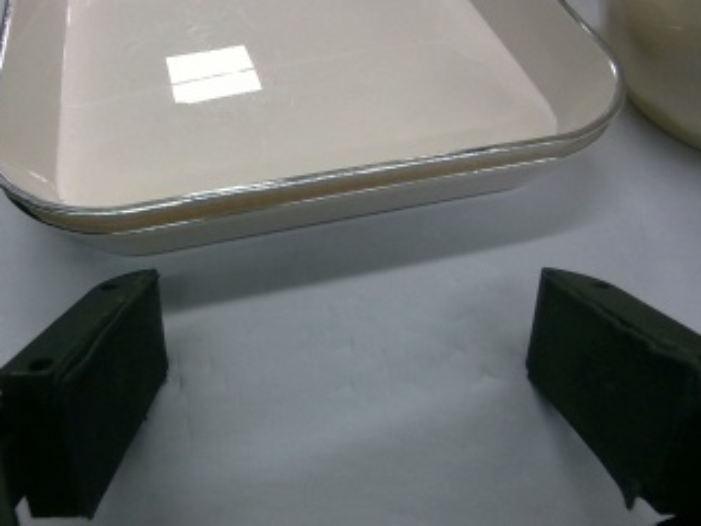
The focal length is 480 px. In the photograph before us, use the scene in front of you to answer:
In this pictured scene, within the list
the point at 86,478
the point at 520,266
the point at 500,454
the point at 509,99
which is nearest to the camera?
the point at 86,478

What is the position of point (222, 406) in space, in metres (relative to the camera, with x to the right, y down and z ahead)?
(-0.026, 0.029, 0.094)

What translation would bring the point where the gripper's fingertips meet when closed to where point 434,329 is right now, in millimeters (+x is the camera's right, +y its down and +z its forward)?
(18, 7, -6)

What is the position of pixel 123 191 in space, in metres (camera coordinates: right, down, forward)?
(-0.057, -0.018, 0.115)

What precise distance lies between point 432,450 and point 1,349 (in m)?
0.093

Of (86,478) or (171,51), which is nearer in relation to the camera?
(86,478)

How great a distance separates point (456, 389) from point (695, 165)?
10.2 cm

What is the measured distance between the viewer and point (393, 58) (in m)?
0.152

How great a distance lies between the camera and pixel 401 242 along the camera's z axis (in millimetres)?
120

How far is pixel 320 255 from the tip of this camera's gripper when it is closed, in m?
0.012

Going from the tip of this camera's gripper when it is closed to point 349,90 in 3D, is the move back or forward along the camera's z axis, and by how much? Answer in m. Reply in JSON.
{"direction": "forward", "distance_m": 0.029}

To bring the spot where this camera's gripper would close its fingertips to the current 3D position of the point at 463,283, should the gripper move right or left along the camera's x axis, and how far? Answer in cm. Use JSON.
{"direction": "right", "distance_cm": 2.6}

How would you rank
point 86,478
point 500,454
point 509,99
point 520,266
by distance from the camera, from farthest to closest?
point 509,99, point 520,266, point 500,454, point 86,478

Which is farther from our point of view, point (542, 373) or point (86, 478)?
point (542, 373)

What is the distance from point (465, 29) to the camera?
0.160 meters

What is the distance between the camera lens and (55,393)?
5.5 cm

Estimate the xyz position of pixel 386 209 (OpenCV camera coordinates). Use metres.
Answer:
(0.009, -0.013, 0.120)

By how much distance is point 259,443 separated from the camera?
0.299 ft

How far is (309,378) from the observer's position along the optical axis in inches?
3.90

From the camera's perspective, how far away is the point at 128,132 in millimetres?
126

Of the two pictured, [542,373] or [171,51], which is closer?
[542,373]

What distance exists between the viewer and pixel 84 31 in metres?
0.149

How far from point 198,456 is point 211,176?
0.068 meters

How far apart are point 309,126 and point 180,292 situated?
0.196 ft

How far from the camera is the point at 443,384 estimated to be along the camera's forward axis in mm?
101

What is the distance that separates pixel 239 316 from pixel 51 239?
5.2cm

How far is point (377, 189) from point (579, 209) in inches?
2.46
